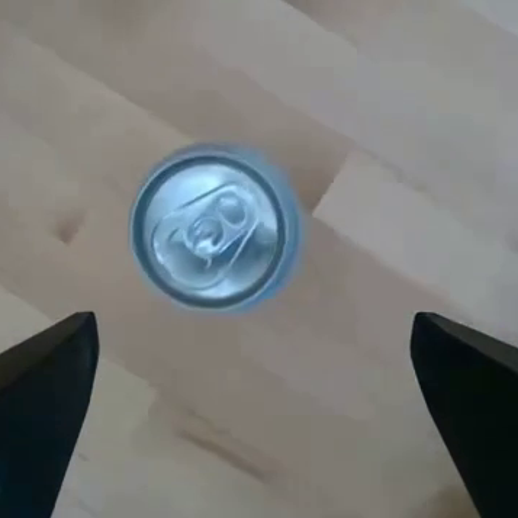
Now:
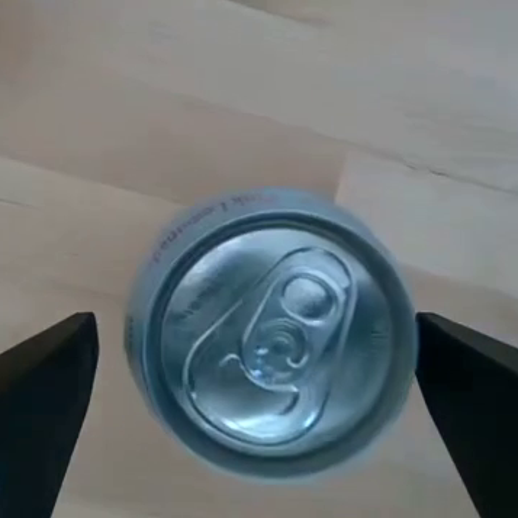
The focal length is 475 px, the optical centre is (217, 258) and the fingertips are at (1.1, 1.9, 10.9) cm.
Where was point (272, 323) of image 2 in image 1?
[208, 218]
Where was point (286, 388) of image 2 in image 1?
[206, 257]
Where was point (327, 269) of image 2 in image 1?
[246, 195]
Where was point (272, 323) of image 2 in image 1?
[208, 218]
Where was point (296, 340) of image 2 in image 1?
[218, 231]
